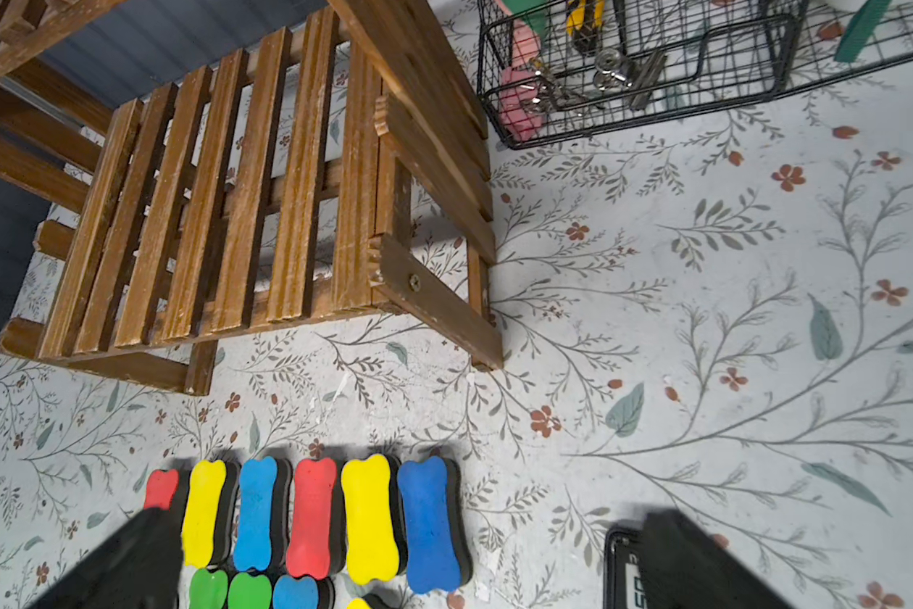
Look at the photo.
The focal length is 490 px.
Query: Measure the width of the blue eraser at (428,480) from the image. I need it in millimeters. Digits only.
Result: 36
Query: Estimate depth: the blue eraser at (428,480). I need it in millimeters. Digits only.
Result: 319
Query: Judging from the image, how far is the red eraser at (317,474) from the blue eraser at (428,480) in millimeters? Digits only.
Result: 92
Query: Camera distance of the red eraser at (317,474) in millimeters? Digits only.
Result: 360
